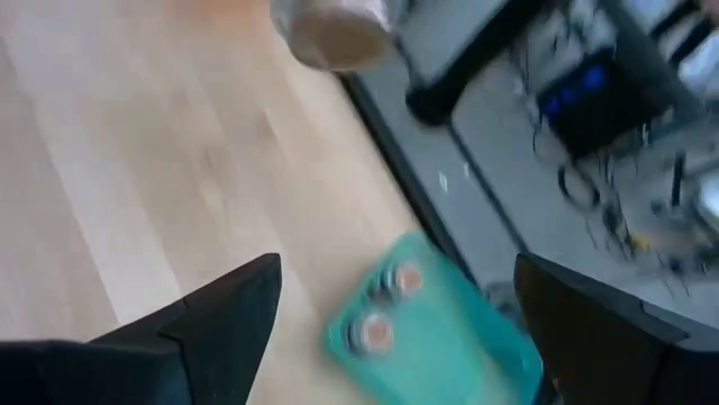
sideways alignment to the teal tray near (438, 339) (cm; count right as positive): +7.1
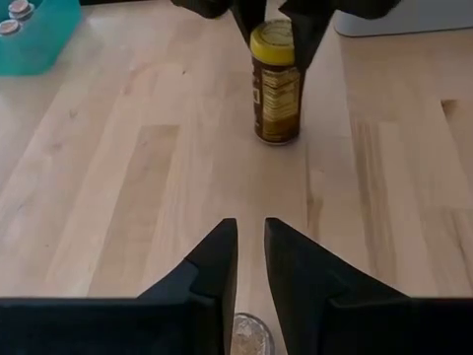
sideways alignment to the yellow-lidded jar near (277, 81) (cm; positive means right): +3.9
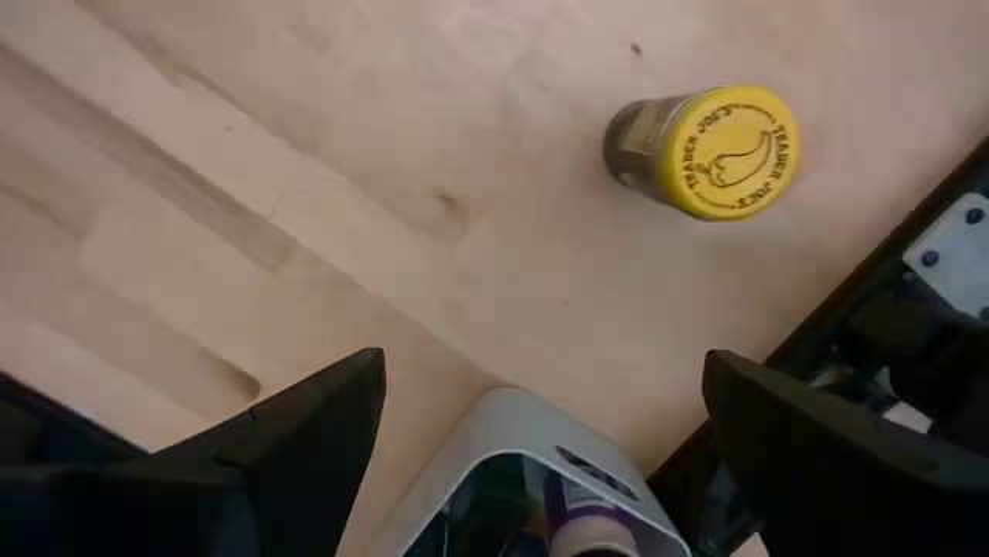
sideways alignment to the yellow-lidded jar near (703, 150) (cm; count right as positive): +6.4
